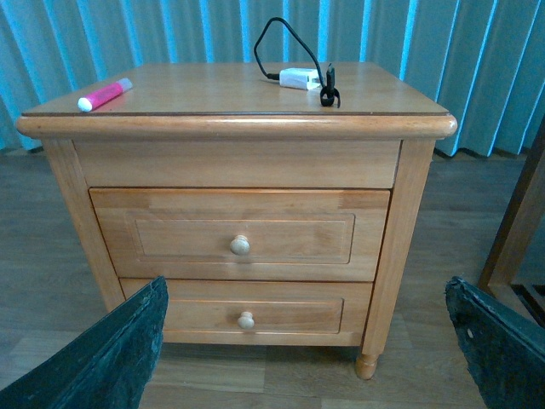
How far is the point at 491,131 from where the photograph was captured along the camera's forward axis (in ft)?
4.59

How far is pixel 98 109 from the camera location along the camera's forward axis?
37.9 cm

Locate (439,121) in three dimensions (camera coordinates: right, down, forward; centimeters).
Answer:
(17.4, -9.1, 35.2)

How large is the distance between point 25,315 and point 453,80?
160.8 centimetres

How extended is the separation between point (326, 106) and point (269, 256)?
0.21 meters

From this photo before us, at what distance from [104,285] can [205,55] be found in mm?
1123

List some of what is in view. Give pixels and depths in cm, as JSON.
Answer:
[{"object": "round pale knob", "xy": [240, 245], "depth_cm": 42.8}, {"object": "wooden furniture leg", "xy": [515, 221], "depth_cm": 64.9}]

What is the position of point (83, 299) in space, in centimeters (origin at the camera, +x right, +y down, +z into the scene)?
(-45.7, 21.8, 80.8)

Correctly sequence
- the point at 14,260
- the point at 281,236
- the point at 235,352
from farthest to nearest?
the point at 14,260, the point at 235,352, the point at 281,236

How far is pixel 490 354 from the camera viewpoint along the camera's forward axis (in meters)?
0.08

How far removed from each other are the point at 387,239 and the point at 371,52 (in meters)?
1.10

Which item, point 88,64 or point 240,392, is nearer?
point 240,392

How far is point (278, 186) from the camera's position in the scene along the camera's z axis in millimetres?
407

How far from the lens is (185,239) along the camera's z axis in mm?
451

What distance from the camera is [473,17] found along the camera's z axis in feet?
3.97

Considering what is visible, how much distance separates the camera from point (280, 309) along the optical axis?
1.701 feet

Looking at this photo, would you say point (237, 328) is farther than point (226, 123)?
Yes

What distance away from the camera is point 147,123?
1.187 feet
